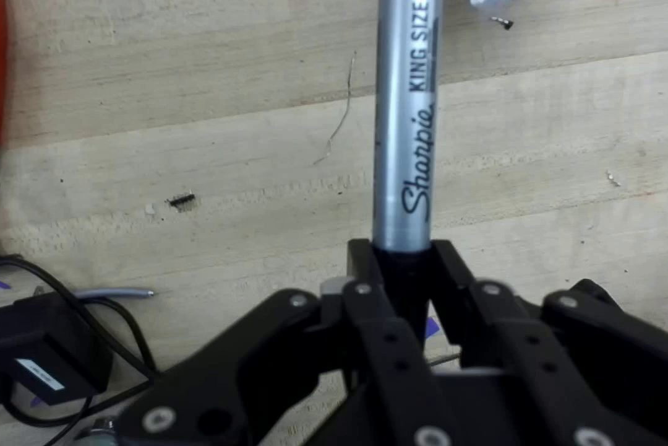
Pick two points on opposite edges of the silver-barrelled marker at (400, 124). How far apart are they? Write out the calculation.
Actual size ≈ 2.0 cm
Endpoints: (375, 124), (435, 126)
Apparent size = √((435 - 375)² + (126 - 124)²) = 60 px
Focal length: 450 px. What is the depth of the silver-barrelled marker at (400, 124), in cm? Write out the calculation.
Distance from the camera = focal length · actual size / apparent size = 450 · 2.0 / 60 = 15.0 cm
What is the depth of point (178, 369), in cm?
9.5
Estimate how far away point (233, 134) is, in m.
0.27
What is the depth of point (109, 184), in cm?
27.2
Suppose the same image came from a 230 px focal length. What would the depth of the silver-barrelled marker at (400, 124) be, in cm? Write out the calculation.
Distance from the camera = focal length · actual size / apparent size = 230 · 2.0 / 60 = 7.7 cm
